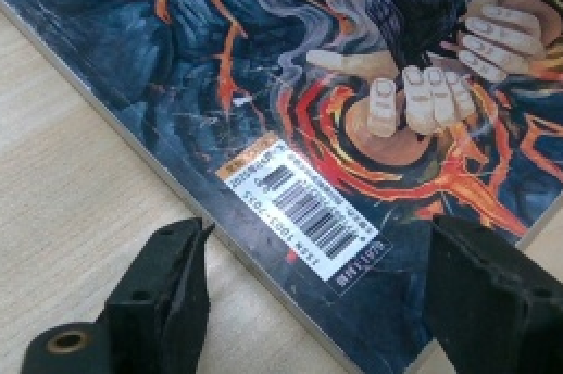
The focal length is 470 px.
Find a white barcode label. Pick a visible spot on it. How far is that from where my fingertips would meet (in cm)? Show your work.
Where the fingertips would meet: at (320, 251), depth ≈ 11.4 cm
White barcode label: at (314, 218), depth ≈ 12.2 cm
Ahead = object depth - fingertip depth = 12.2 - 11.4 = 0.8 cm
Right of the fingertips ≈ -0.1 cm
Down from the fingertips ≈ -0.8 cm
Total distance = √(ahead² + right² + down²) = √(0.8² + (-0.1)² + (-0.8)²) = 1.1 cm
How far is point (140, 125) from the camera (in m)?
0.13
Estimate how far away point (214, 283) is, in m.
0.12
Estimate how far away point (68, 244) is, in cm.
12.2
